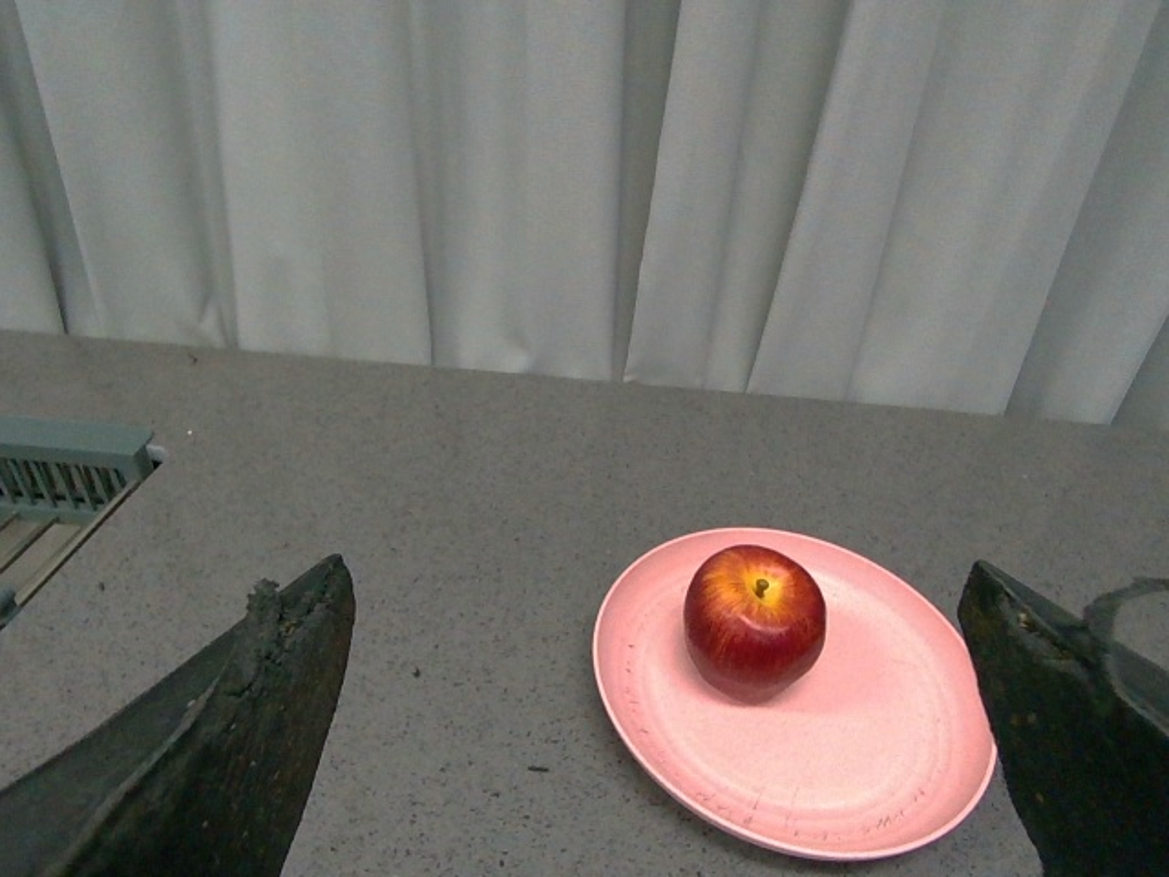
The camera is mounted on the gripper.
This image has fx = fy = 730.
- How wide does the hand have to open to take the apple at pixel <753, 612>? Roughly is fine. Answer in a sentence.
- In reality, the apple at pixel <753, 612> is 8 centimetres wide.
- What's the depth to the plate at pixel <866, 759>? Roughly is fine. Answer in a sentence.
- The plate at pixel <866, 759> lies at roughly 39 centimetres from the camera.
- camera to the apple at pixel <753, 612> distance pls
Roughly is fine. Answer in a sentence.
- From where the picture was taken, the apple at pixel <753, 612> is about 39 centimetres away.
